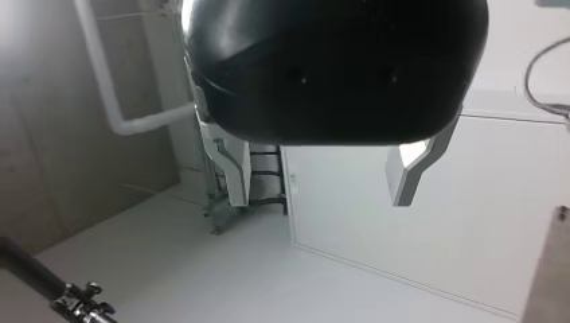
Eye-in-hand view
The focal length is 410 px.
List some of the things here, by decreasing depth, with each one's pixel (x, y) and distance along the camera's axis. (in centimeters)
black metal stand: [281, 198], 213.3 cm
white pipe: [123, 127], 152.4 cm
white cabinet: [475, 228], 135.2 cm

